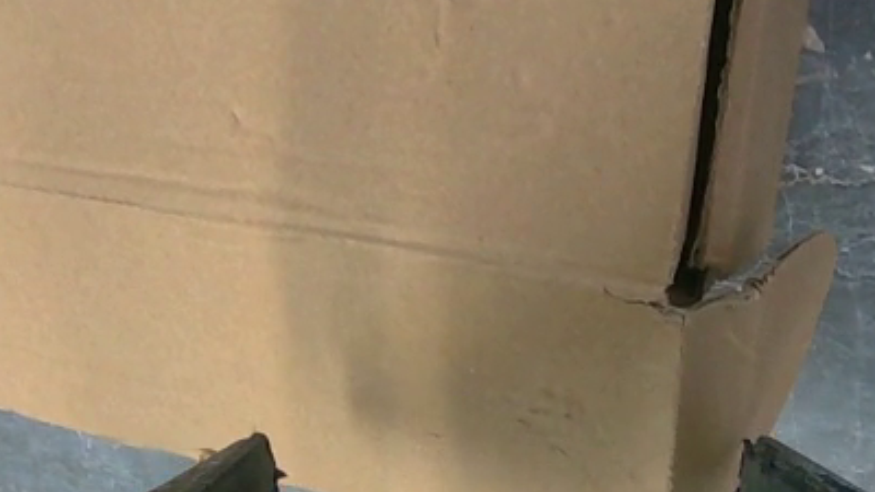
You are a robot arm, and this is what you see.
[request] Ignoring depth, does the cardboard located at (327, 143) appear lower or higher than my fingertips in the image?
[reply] higher
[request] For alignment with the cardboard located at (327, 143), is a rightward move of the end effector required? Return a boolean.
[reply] false
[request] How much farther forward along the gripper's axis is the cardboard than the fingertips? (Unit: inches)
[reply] around 1.6 inches
